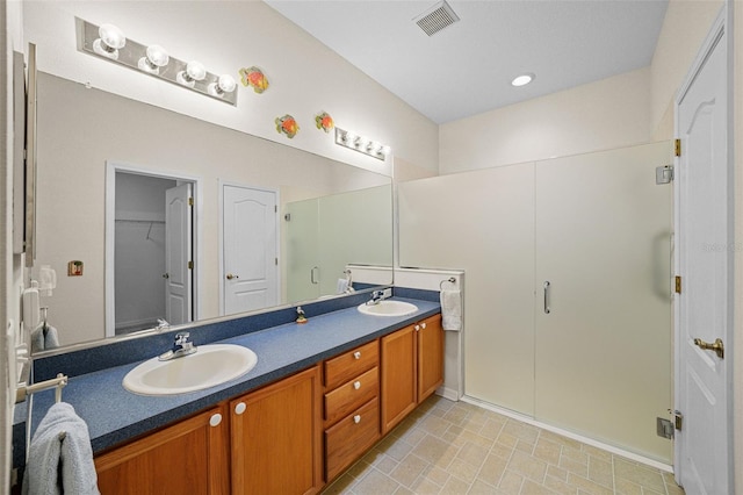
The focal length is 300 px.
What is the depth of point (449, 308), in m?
2.439
